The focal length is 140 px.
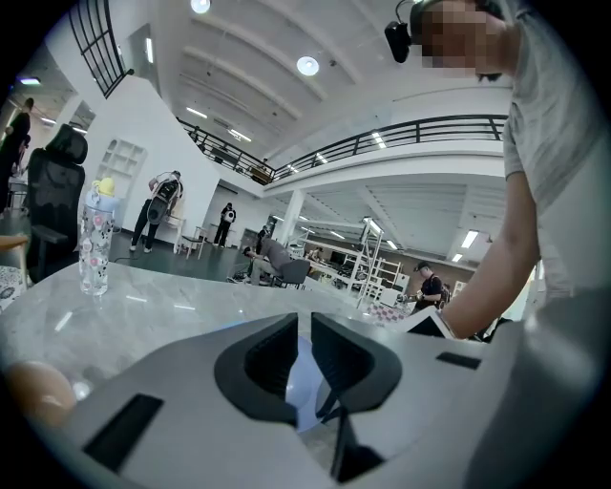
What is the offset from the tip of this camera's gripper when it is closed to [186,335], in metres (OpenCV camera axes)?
(-0.247, 0.135, 0.105)

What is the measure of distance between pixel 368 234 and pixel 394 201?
158.0 cm

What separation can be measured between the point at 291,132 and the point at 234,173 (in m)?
3.10

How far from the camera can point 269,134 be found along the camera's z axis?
6.03 m

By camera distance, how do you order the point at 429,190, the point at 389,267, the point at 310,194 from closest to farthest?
the point at 429,190 → the point at 310,194 → the point at 389,267

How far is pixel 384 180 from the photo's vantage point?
6.605 ft

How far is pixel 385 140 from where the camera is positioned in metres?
2.17

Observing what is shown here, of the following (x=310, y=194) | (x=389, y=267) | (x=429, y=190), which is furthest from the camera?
(x=389, y=267)

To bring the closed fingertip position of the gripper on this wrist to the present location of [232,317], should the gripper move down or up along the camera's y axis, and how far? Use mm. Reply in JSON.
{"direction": "down", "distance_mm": 151}

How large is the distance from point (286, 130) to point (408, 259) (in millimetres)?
7533

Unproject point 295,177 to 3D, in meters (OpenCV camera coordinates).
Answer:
(-0.225, -1.732, 3.561)

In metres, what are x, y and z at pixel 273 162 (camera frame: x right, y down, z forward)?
(-1.651, -4.362, 7.113)

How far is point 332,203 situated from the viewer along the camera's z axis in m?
4.42

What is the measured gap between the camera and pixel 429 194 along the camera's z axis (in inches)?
81.05

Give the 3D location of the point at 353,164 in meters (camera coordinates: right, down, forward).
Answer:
(0.870, -1.383, 2.274)

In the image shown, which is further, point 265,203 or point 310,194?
point 265,203

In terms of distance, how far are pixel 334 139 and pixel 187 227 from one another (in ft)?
18.09

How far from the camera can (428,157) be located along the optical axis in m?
1.39

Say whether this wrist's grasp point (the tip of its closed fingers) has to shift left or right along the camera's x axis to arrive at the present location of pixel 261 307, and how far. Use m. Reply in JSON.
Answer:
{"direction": "left", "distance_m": 0.158}

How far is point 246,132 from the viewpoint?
5972 mm

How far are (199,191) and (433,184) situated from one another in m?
4.74

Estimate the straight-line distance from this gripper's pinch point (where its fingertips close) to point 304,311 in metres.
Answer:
0.48

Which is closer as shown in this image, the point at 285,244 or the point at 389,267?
the point at 285,244

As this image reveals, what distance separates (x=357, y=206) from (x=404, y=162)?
2.30 metres

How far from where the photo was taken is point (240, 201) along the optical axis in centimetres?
516.1

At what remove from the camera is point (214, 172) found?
299.3cm
